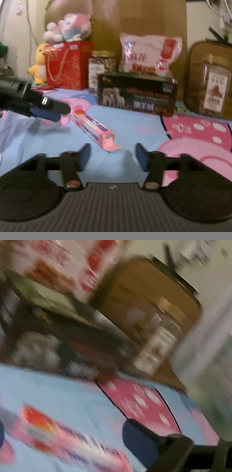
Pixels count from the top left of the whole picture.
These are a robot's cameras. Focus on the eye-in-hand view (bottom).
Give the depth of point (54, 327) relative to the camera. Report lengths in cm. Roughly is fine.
26 centimeters

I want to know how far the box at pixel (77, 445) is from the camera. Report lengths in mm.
197 millimeters

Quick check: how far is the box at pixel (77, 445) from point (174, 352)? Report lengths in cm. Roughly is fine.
66 centimeters

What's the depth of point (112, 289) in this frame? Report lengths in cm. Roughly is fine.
54 centimeters

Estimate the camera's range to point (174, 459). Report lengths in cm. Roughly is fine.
8 centimeters

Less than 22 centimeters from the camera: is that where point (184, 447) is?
yes

